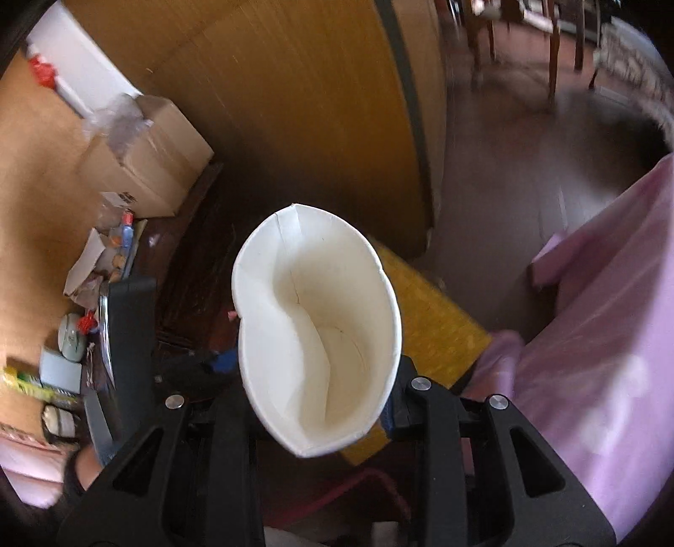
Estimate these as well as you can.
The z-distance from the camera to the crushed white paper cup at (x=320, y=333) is 11.2 centimeters.
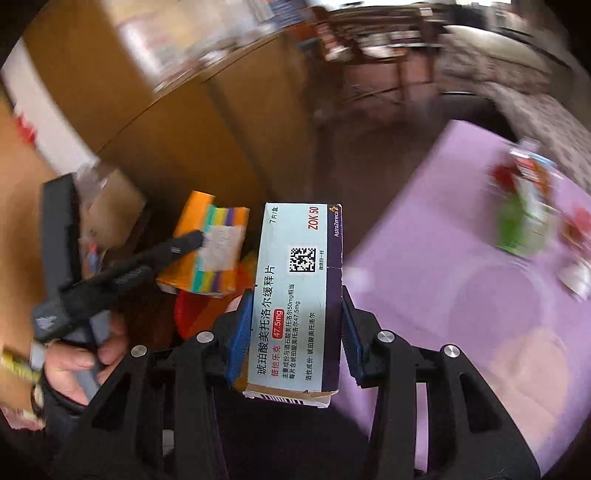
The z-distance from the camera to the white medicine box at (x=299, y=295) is 10.4 centimeters.
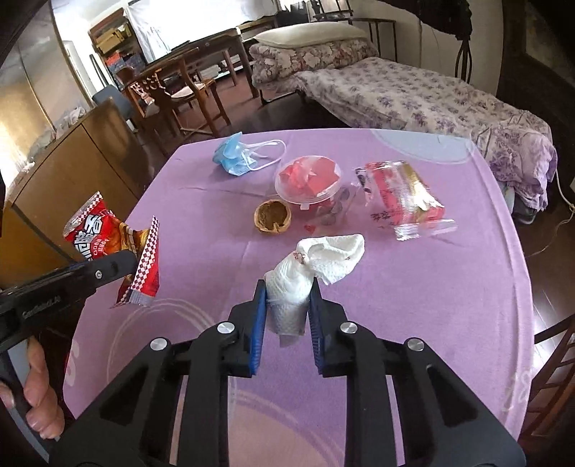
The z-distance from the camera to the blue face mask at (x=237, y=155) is 22.0 centimeters.
